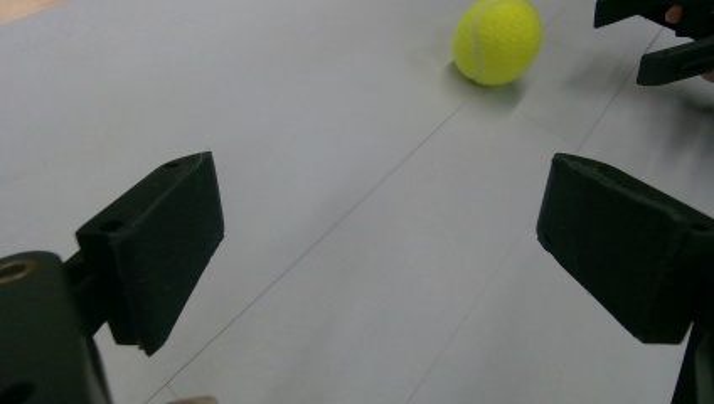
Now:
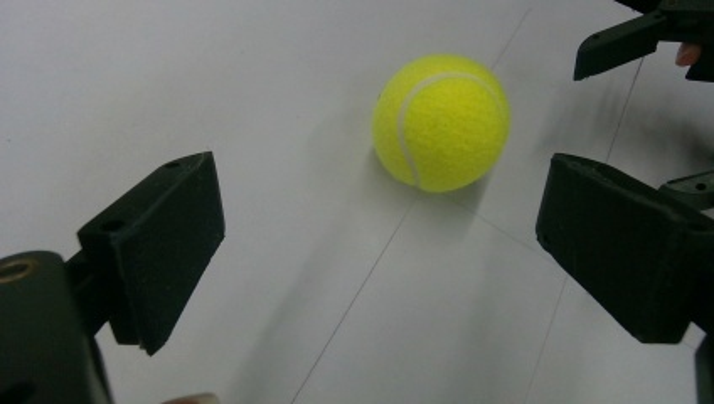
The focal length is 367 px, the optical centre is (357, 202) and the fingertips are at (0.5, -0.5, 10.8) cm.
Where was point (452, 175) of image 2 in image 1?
[503, 60]
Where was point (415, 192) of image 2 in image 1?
[473, 88]
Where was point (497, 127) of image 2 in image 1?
[533, 31]
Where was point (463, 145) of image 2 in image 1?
[512, 37]
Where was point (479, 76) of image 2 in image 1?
[524, 2]
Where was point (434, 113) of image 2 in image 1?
[495, 17]
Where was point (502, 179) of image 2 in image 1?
[539, 91]
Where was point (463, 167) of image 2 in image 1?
[510, 53]
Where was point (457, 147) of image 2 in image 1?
[507, 38]
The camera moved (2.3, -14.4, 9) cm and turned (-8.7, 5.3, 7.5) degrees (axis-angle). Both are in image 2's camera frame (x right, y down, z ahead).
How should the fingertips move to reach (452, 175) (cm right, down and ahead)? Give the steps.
Match in image 1: (503, 60)
Lens distortion: small
With the camera's turn undone = (503, 60) rotated by (8.7, -5.3, -7.5) degrees = (450, -20)
Disparity in y = -20 - 175 = -195 px
Pixels from centre = -20 - 202 = -222 px
Depth = (focal length · move down - pixels from centre · move ahead) / disparity = (367 · (-14.4) - (-222) · 9) / (-195) = (-5284.8 - (-1998)) / (-195) = -3286.8 / (-195) = 16.9 cm
Right of the camera = (x - centre x) · depth / focal length = (452 - 357) · 16.9 / 367 = 4.4 cm
Down from the camera = (y - centre y) · depth / focal length = (175 - 202) · 16.9 / 367 = -1.2 cm
Offset = (right, down, depth) - fingertips = (4.4, -1.2, 16.9) - (0.5, -0.5, 10.8) = (3.9, -0.7, 6.1) cm
If I closed now, would that point be between the fingertips? no
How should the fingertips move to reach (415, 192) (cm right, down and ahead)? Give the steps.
Match in image 1: (473, 88)
Lens distortion: small
With the camera's turn undone = (473, 88) rotated by (8.7, -5.3, -7.5) degrees = (423, 14)
Disparity in y = 14 - 192 = -178 px
Pixels from centre = 14 - 202 = -188 px
Depth = (focal length · move down - pixels from centre · move ahead) / disparity = (367 · (-14.4) - (-188) · 9) / (-178) = (-5284.8 - (-1692)) / (-178) = -3592.8 / (-178) = 20.2 cm
Right of the camera = (x - centre x) · depth / focal length = (415 - 357) · 20.2 / 367 = 3.2 cm
Down from the camera = (y - centre y) · depth / focal length = (192 - 202) · 20.2 / 367 = -0.6 cm
Offset = (right, down, depth) - fingertips = (3.2, -0.6, 20.2) - (0.5, -0.5, 10.8) = (2.7, -0.1, 9.4) cm
If I closed now, would that point be between the fingertips? no
